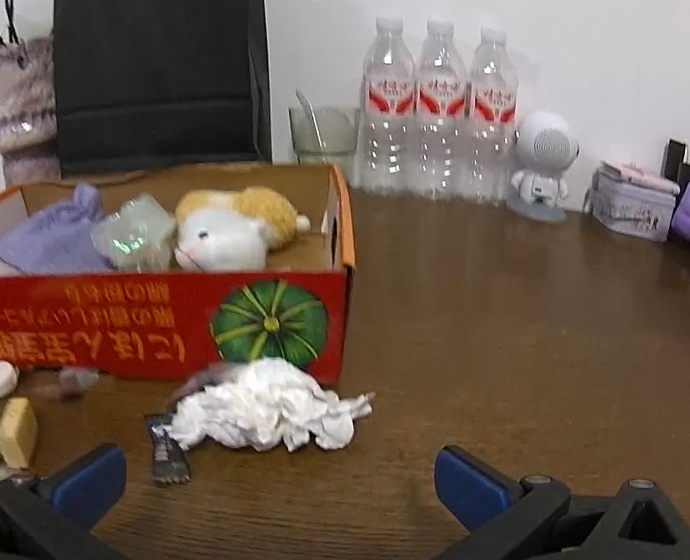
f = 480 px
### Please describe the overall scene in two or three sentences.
A dark brown table holds an open red cardboard box containing soft items, with a crumpled white tissue lying in front of it. Three clear plastic bottles with red and white labels stand near a white wall, beside a small white robot-shaped figure. Two blue-padded gripper jaws are visible at the bottom of the view.

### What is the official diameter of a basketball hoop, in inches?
18 inches

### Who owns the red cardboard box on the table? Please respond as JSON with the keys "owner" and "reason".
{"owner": null, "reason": "The owner of the box cannot be determined from the photo."}

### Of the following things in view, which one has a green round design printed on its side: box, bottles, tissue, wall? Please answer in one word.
Box

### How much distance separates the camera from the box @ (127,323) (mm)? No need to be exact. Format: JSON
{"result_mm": 230}

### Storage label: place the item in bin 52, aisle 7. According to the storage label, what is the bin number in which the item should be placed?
The item should be placed in bin 52.

